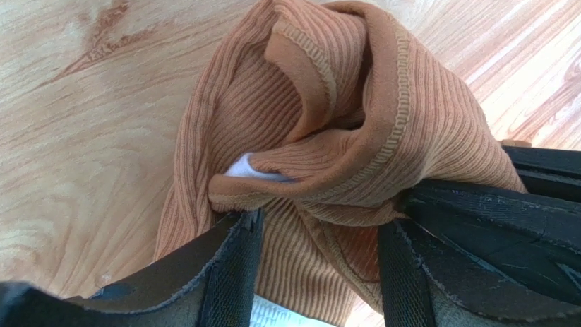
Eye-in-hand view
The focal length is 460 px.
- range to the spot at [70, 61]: 4.5 in
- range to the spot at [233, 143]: 5.0 in
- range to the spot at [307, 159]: 4.5 in
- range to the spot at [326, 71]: 4.1 in
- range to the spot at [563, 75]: 9.6 in
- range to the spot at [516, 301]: 2.7 in
